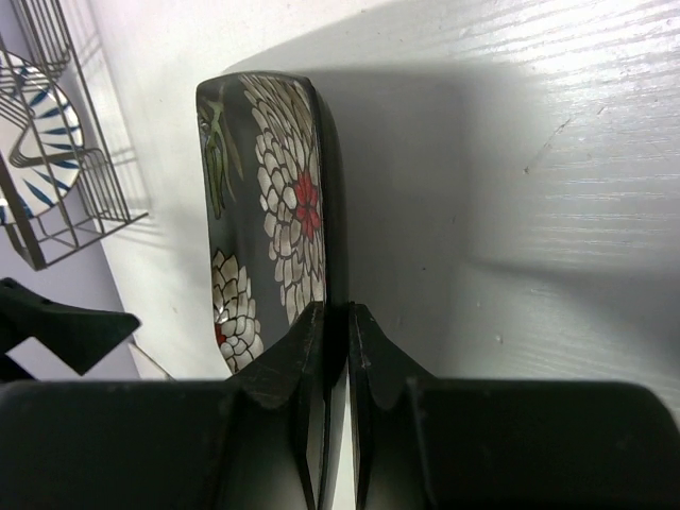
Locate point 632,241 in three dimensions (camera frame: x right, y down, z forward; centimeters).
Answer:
(8.6, -0.3, 12.0)

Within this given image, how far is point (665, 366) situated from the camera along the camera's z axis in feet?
0.405

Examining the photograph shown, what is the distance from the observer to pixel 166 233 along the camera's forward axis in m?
0.427

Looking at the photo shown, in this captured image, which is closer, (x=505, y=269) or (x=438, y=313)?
(x=505, y=269)

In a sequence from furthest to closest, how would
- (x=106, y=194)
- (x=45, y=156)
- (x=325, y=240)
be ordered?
(x=106, y=194) > (x=45, y=156) > (x=325, y=240)

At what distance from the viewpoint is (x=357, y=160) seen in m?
0.192

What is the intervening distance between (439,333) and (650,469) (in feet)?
0.530

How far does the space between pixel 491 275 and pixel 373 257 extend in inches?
2.43

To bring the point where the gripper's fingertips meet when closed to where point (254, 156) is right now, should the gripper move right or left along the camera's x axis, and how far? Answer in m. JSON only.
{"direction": "left", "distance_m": 0.035}

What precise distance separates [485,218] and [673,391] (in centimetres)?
7.7

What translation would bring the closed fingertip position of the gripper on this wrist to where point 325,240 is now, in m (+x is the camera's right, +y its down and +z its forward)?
(-0.004, -0.025, 0.001)

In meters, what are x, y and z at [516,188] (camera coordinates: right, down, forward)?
(0.061, -0.022, 0.140)

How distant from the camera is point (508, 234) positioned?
5.82 inches

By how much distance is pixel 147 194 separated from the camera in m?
0.434

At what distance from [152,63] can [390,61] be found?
24.2 centimetres

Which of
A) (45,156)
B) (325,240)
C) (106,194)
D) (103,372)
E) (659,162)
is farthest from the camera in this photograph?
(103,372)

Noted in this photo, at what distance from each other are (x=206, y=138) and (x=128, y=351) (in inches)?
27.88

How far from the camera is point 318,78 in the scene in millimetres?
193

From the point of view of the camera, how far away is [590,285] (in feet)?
0.434

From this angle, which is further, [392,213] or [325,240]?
[392,213]

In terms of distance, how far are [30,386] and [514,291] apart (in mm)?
150

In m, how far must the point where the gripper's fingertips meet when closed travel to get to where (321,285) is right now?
0.015

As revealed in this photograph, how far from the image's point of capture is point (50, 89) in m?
0.491

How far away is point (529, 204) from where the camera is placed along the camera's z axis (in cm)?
13.9

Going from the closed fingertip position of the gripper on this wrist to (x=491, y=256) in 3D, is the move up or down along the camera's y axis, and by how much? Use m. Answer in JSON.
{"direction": "up", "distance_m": 0.020}

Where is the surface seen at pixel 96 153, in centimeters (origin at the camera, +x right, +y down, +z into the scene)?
(-29.7, -12.4, 51.4)

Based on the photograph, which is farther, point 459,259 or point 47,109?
point 47,109
